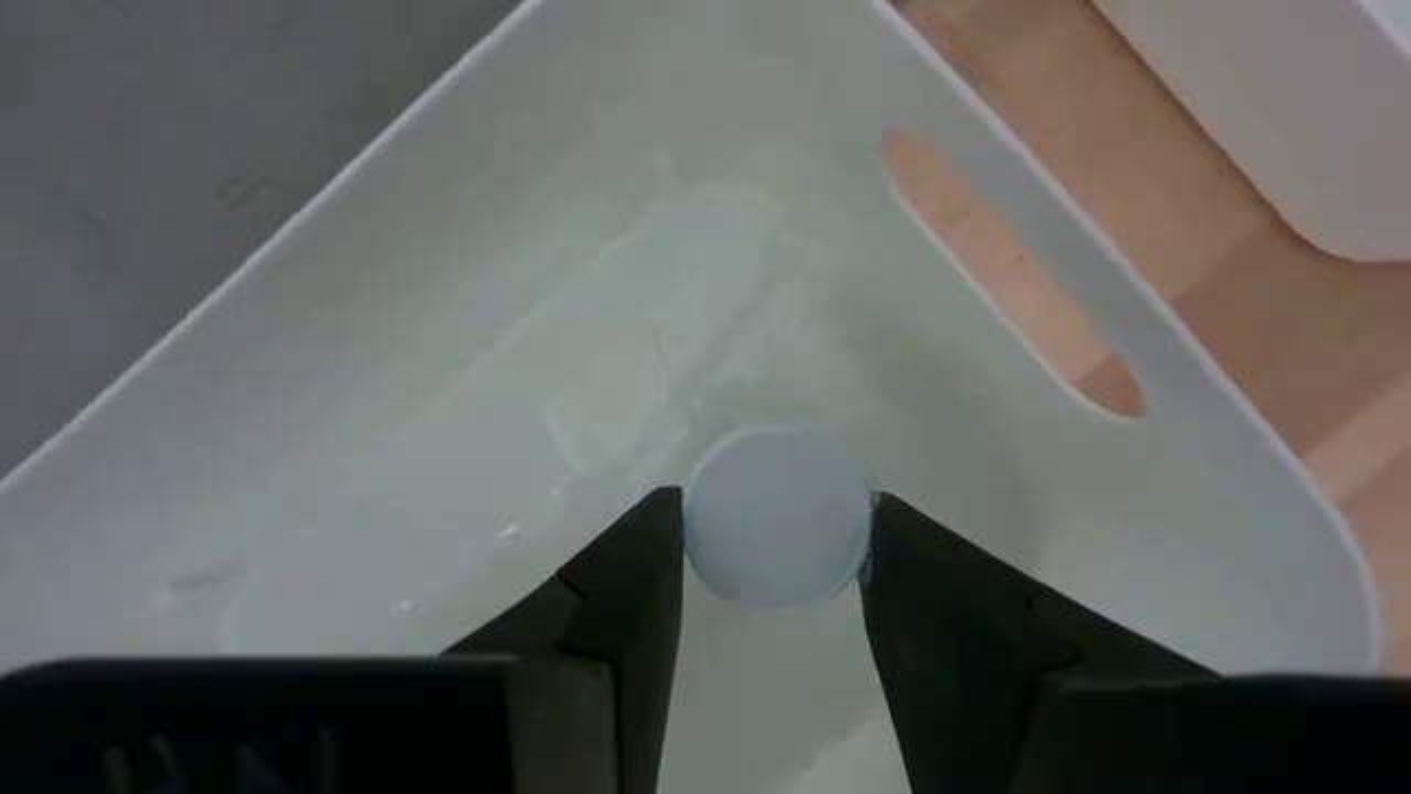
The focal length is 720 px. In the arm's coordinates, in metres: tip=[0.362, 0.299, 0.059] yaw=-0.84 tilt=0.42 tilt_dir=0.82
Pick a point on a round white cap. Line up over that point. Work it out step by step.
Round white cap: at (772, 512)
Where the gripper would land: (777, 528)
Offset right in the image ≈ -0.001 m
Offset up in the image ≈ 0.003 m
Image right, in the arm's axes = (cos(yaw), sin(yaw)) = (cos(-0.84), sin(-0.84)) = (0.667, -0.745)
Image up, in the arm's axes = (-sin(yaw), cos(yaw)) = (0.745, 0.667)
Move = offset right × image right + offset up × image up = -0.001 × (0.667, -0.745) + 0.003 × (0.745, 0.667) = (0.002, 0.003) m
Goal = tip + move = (0.362, 0.299) + (0.002, 0.003) = (0.364, 0.302) m
Distance to move = √(0.002² + 0.003²) = 0.004 m
Lined up before the move (within 0.02 m)? 0.004 < 0.02, so yes
